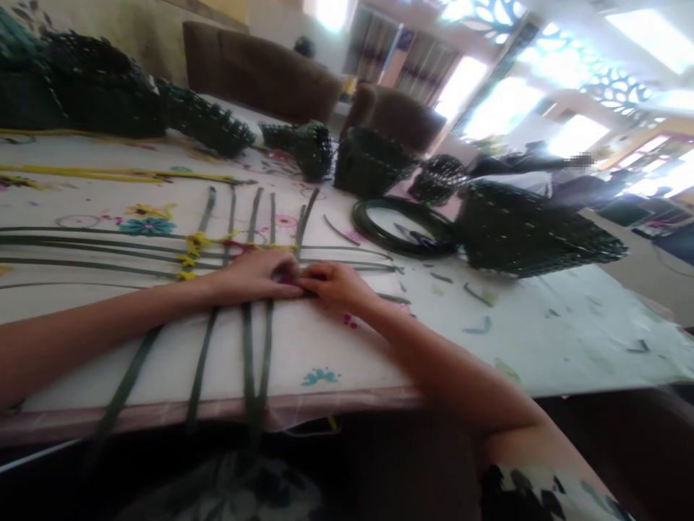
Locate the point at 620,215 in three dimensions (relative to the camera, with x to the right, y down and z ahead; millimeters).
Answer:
(2302, -499, 1838)

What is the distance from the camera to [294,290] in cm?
30.2

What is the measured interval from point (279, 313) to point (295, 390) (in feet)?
0.361

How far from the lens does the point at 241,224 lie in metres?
0.407

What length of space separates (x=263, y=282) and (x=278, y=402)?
16.3cm

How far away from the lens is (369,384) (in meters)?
0.251

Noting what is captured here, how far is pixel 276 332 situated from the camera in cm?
26.4

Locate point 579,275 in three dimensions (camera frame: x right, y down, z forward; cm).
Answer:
(74.7, 6.2, 70.0)

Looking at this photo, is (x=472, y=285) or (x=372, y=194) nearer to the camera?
(x=472, y=285)

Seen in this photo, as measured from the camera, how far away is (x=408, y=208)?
630 millimetres

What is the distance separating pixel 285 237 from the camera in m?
0.409

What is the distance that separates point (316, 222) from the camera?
1.587ft

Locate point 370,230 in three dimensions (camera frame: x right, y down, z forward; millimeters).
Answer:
(51, -85, 489)

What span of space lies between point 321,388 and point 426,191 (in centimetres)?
77.1

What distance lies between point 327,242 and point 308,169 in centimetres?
33.5

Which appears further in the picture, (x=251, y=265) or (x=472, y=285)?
(x=472, y=285)

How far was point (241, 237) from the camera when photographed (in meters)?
0.386

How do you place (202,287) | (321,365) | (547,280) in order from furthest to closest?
1. (547,280)
2. (321,365)
3. (202,287)

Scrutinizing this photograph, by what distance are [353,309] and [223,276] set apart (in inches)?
5.92

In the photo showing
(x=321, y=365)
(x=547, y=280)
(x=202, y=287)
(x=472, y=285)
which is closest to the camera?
(x=202, y=287)

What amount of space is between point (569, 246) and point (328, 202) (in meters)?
0.495

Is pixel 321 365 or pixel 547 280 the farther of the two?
pixel 547 280

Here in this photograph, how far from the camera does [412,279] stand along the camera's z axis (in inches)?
17.10
